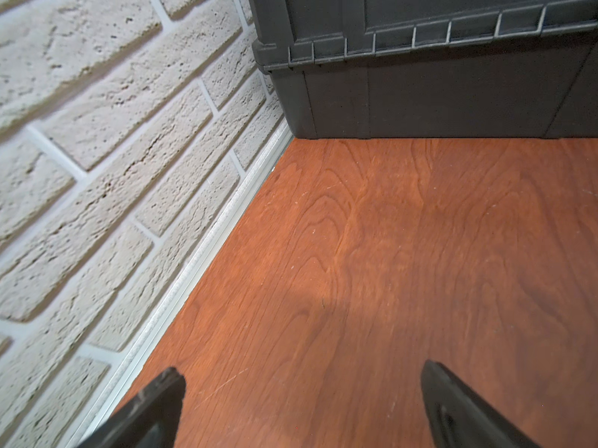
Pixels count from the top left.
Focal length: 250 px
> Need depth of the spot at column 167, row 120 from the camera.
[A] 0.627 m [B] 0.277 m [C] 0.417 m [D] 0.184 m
B
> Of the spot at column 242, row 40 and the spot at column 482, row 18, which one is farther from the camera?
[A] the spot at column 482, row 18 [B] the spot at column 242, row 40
B
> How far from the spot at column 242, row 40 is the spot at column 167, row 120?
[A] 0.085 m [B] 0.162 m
B
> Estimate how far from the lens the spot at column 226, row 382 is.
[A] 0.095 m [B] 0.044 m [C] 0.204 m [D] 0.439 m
C
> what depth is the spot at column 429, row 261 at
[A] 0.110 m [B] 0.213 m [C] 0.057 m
B
